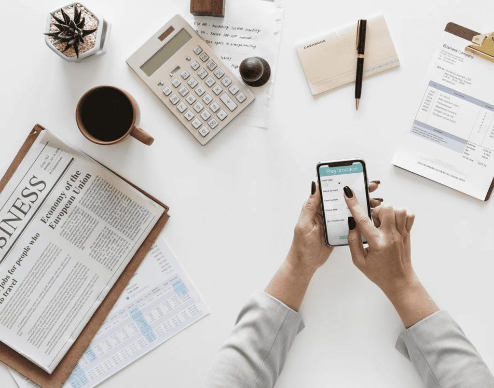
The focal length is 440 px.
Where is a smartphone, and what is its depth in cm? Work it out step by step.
Pixel: (336, 196)
Endpoints: (335, 245), (345, 159)
Apparent size = sqrt((345 - 335)^2 + (245 - 159)^2) = 87 px
Actual size ≈ 12.7 cm
Distance from the camera = focal length * actual size / apparent size = 440 * 12.7 / 87 = 64.2 cm
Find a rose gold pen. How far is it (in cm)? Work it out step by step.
Pixel: (360, 58)
Endpoints: (357, 108), (362, 19)
Apparent size = sqrt((362 - 357)^2 + (108 - 19)^2) = 89 px
Actual size ≈ 13.8 cm
Distance from the camera = focal length * actual size / apparent size = 440 * 13.8 / 89 = 68.2 cm
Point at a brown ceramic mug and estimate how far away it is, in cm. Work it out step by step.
Pixel: (109, 117)
Endpoints: (78, 102), (153, 139)
Apparent size = sqrt((153 - 78)^2 + (139 - 102)^2) = 84 px
Actual size ≈ 12.5 cm
Distance from the camera = focal length * actual size / apparent size = 440 * 12.5 / 84 = 65.5 cm
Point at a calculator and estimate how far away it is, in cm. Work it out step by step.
Pixel: (190, 79)
Endpoints: (151, 37), (229, 122)
Apparent size = sqrt((229 - 151)^2 + (122 - 37)^2) = 115 px
Actual size ≈ 17.9 cm
Distance from the camera = focal length * actual size / apparent size = 440 * 17.9 / 115 = 68.5 cm
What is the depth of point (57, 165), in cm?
68.7
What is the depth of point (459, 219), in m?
0.702
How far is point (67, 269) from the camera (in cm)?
69.7
